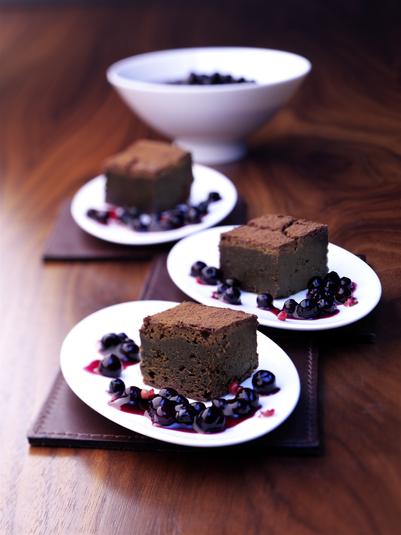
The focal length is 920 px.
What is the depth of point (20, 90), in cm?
119.5
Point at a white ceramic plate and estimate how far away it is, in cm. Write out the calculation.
Pixel: (132, 376)
Edge pixels: (62, 350), (293, 410)
Size in pixels = sqrt((293 - 62)^2 + (410 - 350)^2) = 239 px
Physical size: about 14.6 cm
Distance from the camera = focal length * physical size / size in pixels = 920 * 14.6 / 239 = 56.2 cm
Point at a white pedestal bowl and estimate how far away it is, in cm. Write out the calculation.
Pixel: (208, 105)
Edge pixels: (121, 97), (298, 87)
Size in pixels = sqrt((298 - 121)^2 + (97 - 87)^2) = 177 px
Physical size: about 17.1 cm
Distance from the camera = focal length * physical size / size in pixels = 920 * 17.1 / 177 = 88.9 cm
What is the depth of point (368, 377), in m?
0.544
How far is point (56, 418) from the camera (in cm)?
57.0
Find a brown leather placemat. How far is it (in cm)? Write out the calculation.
Pixel: (107, 433)
Edge pixels: (40, 412), (316, 388)
Size in pixels = sqrt((316 - 40)^2 + (412 - 388)^2) = 277 px
Physical size: about 16.8 cm
Distance from the camera = focal length * physical size / size in pixels = 920 * 16.8 / 277 = 55.8 cm
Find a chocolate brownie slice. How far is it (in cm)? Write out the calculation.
Pixel: (198, 349)
Edge pixels: (141, 352), (256, 345)
Size in pixels = sqrt((256 - 141)^2 + (352 - 345)^2) = 115 px
Physical size: about 6.9 cm
Distance from the camera = focal length * physical size / size in pixels = 920 * 6.9 / 115 = 55.2 cm
